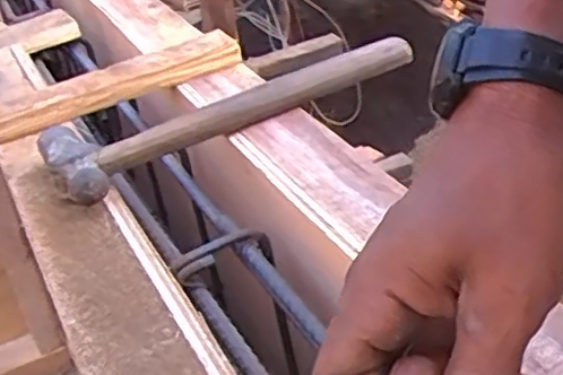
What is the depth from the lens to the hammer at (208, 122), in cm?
59.0
